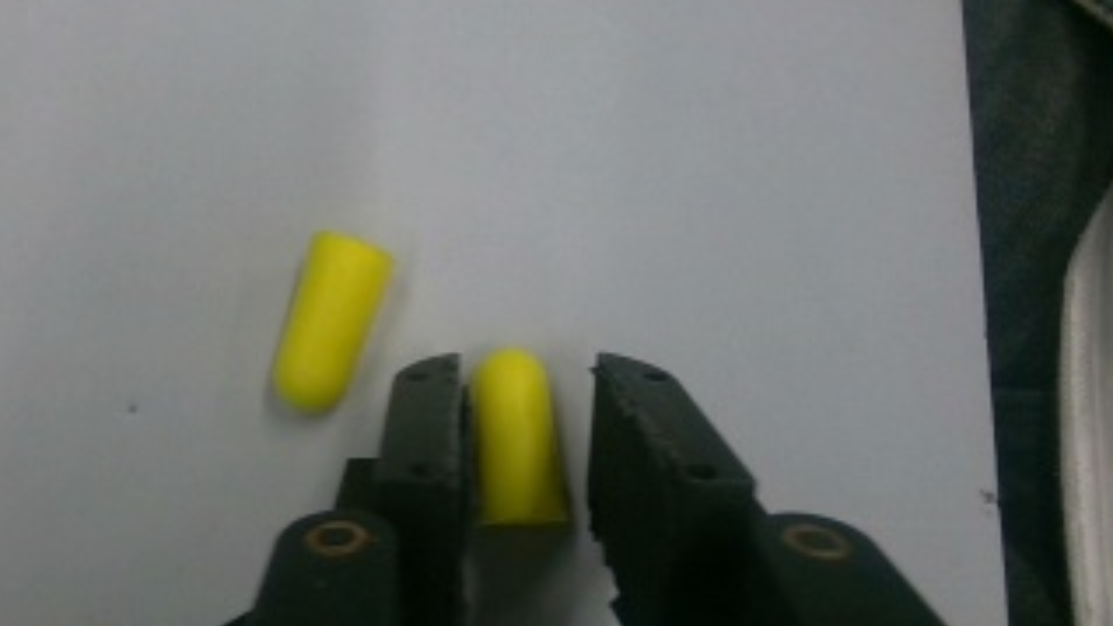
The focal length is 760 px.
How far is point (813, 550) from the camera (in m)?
0.068
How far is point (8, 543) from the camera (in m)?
0.110
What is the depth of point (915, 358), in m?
0.123
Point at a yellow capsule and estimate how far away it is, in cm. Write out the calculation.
Position in the image: (344, 274)
Opposite edges: (300, 408), (356, 239)
Apparent span = √((356 - 300)² + (408 - 239)²) = 178 px
Physical span ≈ 2.5 cm
Depth = focal length × physical span / apparent span = 760 × 2.5 / 178 = 10.7 cm
